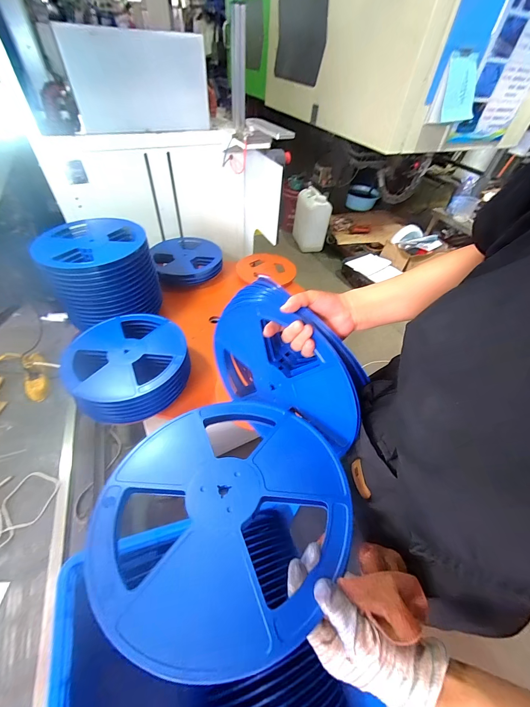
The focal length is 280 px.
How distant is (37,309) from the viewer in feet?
5.836

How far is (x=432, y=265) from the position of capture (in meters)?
0.378

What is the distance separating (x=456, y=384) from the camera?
22.0cm

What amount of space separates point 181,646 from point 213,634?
0.029m

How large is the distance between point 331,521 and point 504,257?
0.321 metres

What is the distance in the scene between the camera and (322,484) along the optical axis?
375mm

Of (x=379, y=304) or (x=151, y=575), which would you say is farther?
(x=379, y=304)

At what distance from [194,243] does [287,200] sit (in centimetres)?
154.1

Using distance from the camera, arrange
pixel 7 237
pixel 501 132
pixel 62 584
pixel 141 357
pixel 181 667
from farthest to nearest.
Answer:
pixel 501 132
pixel 7 237
pixel 141 357
pixel 62 584
pixel 181 667

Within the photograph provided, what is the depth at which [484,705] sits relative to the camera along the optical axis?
0.232 metres

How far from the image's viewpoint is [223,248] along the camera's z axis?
154.9 centimetres

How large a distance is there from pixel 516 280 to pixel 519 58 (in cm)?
255.3

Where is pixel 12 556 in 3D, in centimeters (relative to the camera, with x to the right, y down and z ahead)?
(-55.5, 44.6, 61.9)

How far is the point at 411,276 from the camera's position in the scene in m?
0.390

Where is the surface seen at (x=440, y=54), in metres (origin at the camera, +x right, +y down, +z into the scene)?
(0.882, -1.503, 1.417)

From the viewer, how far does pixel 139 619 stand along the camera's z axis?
0.883 ft

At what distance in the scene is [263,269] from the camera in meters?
1.311

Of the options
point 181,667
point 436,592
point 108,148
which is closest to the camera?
point 181,667

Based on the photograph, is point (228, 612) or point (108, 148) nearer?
point (228, 612)

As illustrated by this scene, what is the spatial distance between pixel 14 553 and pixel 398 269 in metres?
2.407

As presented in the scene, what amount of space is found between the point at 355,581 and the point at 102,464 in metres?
1.257

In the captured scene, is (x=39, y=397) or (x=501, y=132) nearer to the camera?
(x=39, y=397)

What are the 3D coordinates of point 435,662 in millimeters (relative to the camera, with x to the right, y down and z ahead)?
(154, 280, 255)
